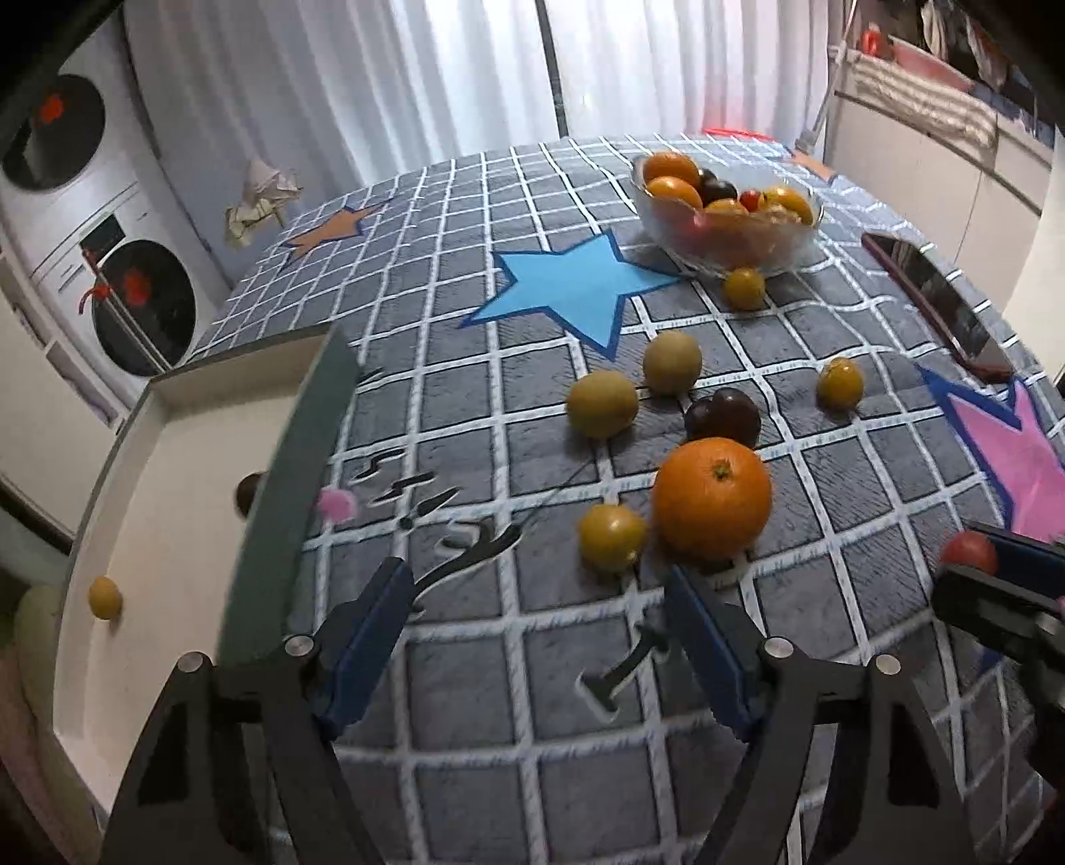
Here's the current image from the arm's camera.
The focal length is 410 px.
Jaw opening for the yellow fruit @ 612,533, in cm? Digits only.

2.0

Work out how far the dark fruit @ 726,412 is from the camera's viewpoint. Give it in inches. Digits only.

5.1

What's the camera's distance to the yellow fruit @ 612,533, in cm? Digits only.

12.0

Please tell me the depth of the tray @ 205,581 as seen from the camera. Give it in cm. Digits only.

14.5

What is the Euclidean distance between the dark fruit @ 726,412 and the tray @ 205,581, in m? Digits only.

0.239

